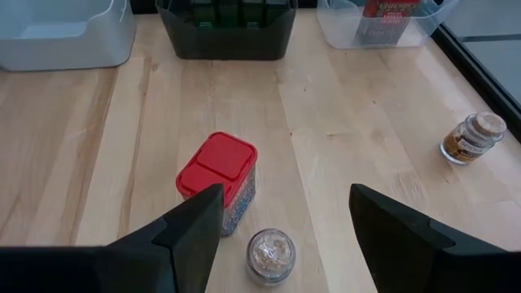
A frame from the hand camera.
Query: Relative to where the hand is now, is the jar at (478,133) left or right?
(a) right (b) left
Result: a
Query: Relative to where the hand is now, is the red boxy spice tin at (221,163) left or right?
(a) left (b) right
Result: a
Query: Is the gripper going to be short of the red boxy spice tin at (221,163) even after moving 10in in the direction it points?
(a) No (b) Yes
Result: a
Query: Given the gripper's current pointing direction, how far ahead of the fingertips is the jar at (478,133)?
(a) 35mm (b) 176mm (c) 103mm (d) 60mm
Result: b
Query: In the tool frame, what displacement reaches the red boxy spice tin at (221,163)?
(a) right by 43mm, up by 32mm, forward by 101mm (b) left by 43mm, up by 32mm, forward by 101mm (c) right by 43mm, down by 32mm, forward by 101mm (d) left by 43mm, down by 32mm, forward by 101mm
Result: d
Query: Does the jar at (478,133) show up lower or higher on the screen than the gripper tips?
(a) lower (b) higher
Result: b
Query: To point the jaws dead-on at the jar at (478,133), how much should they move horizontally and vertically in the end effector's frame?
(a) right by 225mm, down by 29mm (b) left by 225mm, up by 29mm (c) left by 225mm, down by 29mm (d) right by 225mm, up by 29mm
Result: a
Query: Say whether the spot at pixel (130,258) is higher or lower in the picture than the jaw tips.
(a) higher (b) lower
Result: b
